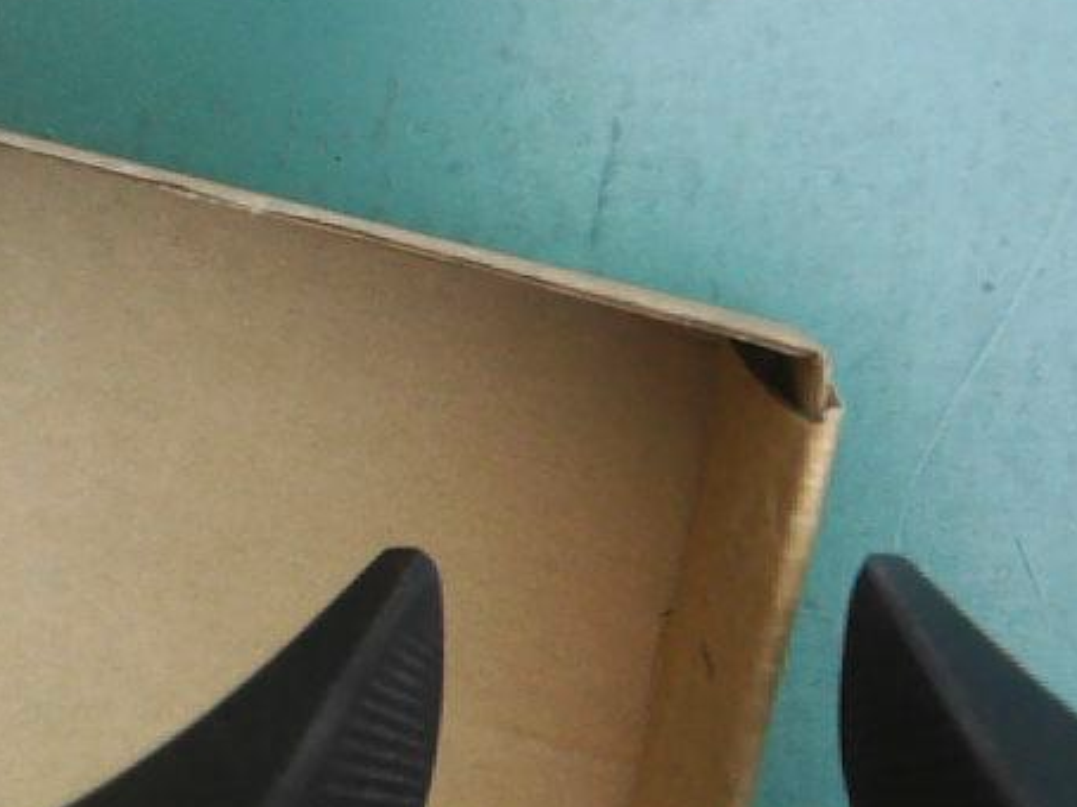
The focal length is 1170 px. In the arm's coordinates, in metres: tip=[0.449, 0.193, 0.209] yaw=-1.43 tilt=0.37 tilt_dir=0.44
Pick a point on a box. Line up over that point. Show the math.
Box: pixel (169, 395)
Spot straight below the gripper: (694, 496)
Gap right in the picture ≈ -0.108 m
Gap up in the picture ≈ 0.016 m
Picture right, in the arm's axes = (cos(yaw), sin(yaw)) = (cos(-1.43), sin(-1.43)) = (0.140, -0.990)
Picture up, in the arm's axes = (-sin(yaw), cos(yaw)) = (0.990, 0.140)
Move = gap right × picture right + gap up × picture up = -0.108 × (0.140, -0.990) + 0.016 × (0.990, 0.140) = (0.001, 0.109) m
Goal = tip + move = (0.449, 0.193) + (0.001, 0.109) = (0.450, 0.302) m
Length of the move = √(0.001² + 0.109²) = 0.109 m
Lined up already (within 0.02 m)? 0.109 ≥ 0.02, so no
